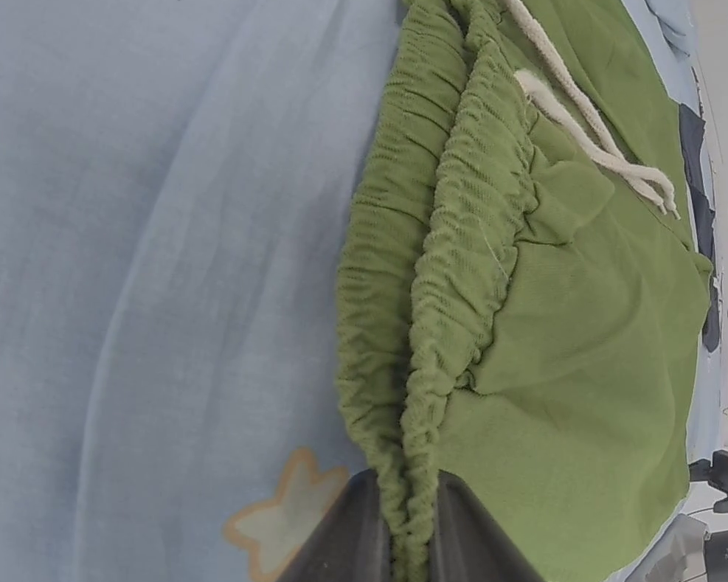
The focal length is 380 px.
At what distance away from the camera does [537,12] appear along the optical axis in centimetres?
12.8

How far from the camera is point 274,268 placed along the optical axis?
0.282ft

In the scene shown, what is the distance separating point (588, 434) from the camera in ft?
0.426

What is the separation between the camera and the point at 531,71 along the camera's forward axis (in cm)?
13.1

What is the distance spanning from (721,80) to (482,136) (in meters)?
1.342

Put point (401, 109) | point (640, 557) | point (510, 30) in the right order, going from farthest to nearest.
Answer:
point (640, 557)
point (510, 30)
point (401, 109)

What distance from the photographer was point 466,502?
73 millimetres

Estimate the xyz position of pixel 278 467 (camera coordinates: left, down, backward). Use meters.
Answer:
(0.020, 0.041, -0.084)

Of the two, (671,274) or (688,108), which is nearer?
(671,274)

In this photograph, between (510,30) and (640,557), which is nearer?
(510,30)

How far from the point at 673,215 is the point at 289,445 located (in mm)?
311

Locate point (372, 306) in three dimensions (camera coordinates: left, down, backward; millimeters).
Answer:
(-2, 4, -90)

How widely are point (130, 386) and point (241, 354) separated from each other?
0.077ft

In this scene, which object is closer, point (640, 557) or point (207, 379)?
point (207, 379)

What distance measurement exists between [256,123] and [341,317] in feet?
0.162

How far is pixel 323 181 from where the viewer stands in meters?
0.094

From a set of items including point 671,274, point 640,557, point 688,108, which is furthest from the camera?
point 688,108

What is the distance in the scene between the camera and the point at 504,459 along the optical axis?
0.106 m

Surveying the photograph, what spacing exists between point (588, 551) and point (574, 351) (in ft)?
0.372

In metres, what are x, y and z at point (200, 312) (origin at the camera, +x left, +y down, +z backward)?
(0.034, 0.005, -0.076)

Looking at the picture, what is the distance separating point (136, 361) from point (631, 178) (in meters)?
0.241

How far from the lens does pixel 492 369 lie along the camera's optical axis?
97 millimetres

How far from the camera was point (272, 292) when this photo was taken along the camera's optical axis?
86mm
